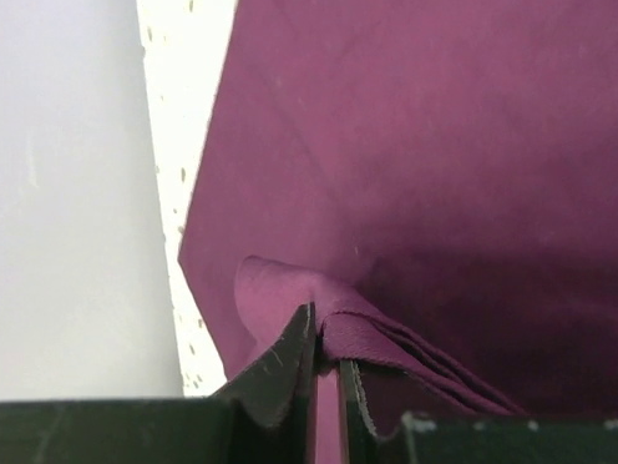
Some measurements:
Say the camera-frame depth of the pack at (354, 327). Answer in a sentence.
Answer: From where the picture was taken, the pack at (354, 327) is about 11.6 centimetres away.
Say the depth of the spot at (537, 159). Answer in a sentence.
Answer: From where the picture was taken, the spot at (537, 159) is about 17.2 centimetres away.
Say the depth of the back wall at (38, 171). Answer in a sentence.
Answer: From where the picture was taken, the back wall at (38, 171) is about 53.4 centimetres away.
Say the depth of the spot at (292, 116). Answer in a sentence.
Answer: From where the picture was taken, the spot at (292, 116) is about 30.5 centimetres away.
